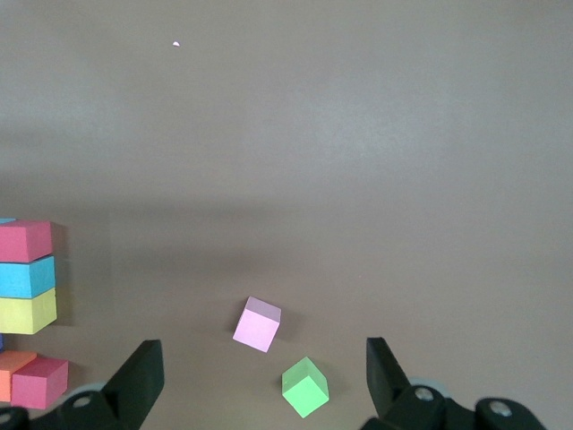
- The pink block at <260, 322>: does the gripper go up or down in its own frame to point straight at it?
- down
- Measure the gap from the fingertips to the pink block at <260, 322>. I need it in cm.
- 43.5cm
